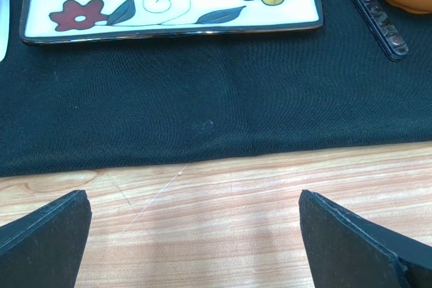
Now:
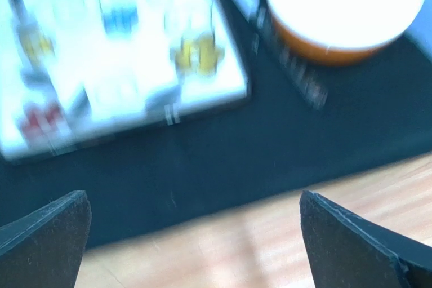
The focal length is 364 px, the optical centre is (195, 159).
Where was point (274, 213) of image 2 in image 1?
[322, 163]
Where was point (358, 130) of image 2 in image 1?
out of view
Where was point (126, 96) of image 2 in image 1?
[178, 8]
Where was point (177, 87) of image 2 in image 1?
[237, 9]
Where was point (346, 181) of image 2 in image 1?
[419, 145]
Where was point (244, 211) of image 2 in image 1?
[290, 155]
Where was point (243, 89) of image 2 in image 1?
[314, 20]
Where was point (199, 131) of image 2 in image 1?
[253, 59]
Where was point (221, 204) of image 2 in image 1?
[265, 139]
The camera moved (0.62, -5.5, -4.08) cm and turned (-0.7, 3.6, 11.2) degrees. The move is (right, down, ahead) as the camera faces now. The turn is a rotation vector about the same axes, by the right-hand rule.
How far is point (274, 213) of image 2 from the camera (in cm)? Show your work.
Match in image 1: (322, 163)
Lens distortion: small
Without the rotation = (322, 163) rotated by (0.7, -3.6, -11.2) degrees = (295, 136)
Shift in y = 136 - 213 = -77 px
Pixels from centre = 136 - 159 = -23 px
Depth = (focal length * move down - pixels from centre * move ahead) / shift = (364 * (-5.5) - (-23) * (-4.08)) / (-77) = (-2002 - 93.84) / (-77) = -2095.84 / (-77) = 27.2 cm
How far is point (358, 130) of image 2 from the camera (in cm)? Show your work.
Match in image 1: out of view, so can't triangulate
Depth by eye: about 28.6 cm
